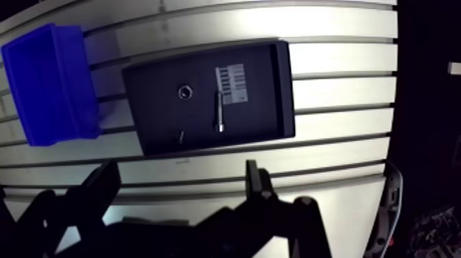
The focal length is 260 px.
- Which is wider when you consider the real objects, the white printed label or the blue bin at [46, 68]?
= blue bin
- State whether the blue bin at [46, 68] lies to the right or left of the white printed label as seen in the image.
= left
